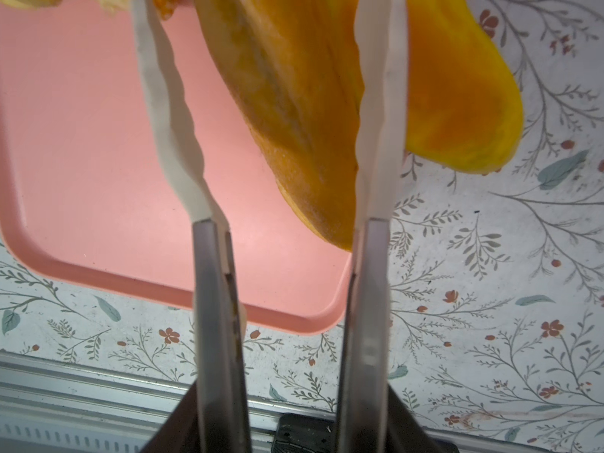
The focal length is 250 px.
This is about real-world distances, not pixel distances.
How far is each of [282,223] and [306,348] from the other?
0.395 ft

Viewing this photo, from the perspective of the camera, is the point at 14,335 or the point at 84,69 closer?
the point at 84,69

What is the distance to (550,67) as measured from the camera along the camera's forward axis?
0.518 ft

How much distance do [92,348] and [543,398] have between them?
1.458ft

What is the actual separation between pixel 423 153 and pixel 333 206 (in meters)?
0.056

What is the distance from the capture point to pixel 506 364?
0.247 metres

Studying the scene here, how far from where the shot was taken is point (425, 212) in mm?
191

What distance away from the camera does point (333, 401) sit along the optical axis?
266 millimetres

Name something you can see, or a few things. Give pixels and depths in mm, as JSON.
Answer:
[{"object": "long orange bread", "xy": [295, 98], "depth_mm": 101}]

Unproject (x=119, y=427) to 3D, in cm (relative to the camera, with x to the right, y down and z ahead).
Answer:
(-20.2, 20.8, 27.6)

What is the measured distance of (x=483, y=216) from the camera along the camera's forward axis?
7.59 inches

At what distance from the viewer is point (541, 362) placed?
0.808 ft

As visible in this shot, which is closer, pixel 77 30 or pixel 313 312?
pixel 77 30

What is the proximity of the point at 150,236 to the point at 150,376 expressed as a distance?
152 millimetres

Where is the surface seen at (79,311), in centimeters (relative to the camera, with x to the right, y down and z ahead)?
(-20.1, 7.2, 22.1)

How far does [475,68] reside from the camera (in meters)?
0.112

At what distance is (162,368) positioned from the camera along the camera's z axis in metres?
0.247

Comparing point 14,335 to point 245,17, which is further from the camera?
point 14,335
